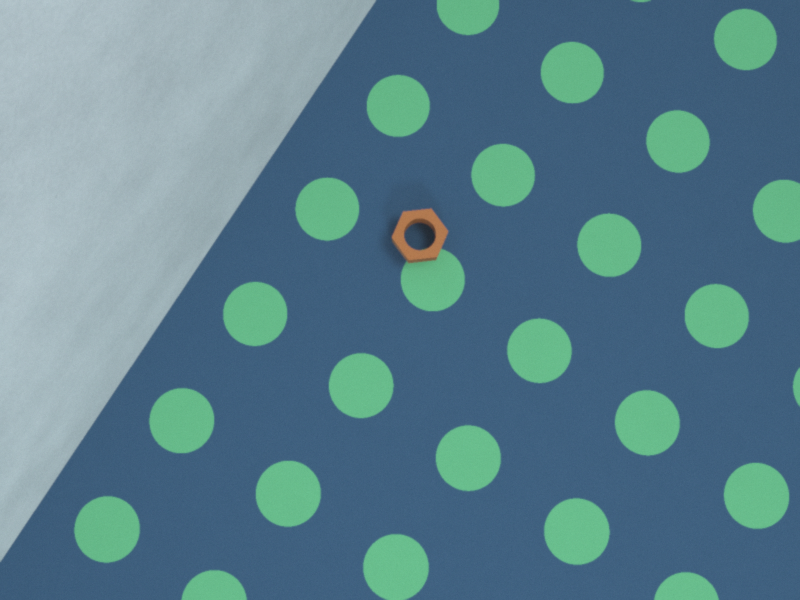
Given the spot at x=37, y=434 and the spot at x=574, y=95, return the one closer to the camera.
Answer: spot at x=37, y=434
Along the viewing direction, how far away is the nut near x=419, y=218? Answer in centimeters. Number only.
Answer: 29.7
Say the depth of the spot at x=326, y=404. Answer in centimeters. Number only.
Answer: 29.9
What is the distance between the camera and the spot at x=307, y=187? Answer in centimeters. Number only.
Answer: 30.4
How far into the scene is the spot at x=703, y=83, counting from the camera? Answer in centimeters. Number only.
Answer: 30.7
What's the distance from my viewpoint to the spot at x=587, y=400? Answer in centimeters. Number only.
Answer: 29.9
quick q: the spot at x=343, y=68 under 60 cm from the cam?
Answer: Yes
